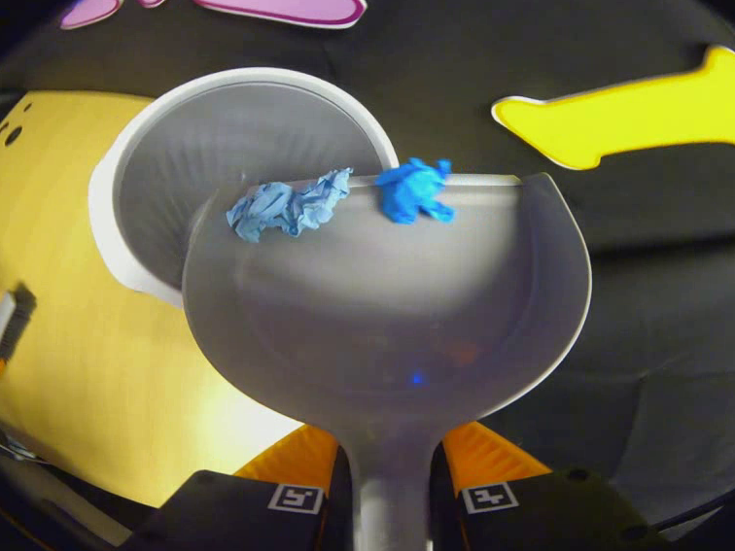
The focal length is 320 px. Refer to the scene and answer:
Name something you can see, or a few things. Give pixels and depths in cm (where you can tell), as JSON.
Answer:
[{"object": "pale blue wad", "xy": [286, 206], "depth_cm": 17.6}, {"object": "darker blue wad", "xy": [417, 191], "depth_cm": 16.8}, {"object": "dustpan", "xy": [393, 325], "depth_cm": 16.4}, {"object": "garbage bin", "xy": [227, 150]}, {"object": "small broom", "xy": [2, 327]}, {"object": "table", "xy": [52, 325]}]

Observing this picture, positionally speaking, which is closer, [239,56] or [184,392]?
[239,56]

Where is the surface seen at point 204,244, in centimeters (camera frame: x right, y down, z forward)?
(-9.2, -2.0, 15.8)

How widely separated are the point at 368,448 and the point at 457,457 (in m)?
0.033

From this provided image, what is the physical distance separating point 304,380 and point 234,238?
10.5cm

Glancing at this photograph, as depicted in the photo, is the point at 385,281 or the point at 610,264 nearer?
the point at 385,281

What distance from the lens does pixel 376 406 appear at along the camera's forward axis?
5.23 inches

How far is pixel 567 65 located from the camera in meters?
0.146

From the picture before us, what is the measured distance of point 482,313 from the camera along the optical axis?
0.532ft

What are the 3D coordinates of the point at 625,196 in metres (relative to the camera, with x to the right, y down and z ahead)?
(0.325, -0.114, 0.280)

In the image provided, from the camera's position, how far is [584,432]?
54.8 centimetres

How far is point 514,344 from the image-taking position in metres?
0.148

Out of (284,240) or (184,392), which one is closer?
(284,240)

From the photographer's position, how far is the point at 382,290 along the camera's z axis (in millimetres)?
172

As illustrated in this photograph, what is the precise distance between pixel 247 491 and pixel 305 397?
2.84 inches

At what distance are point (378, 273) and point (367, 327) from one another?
0.035 meters

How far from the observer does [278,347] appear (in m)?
0.160

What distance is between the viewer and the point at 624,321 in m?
0.492
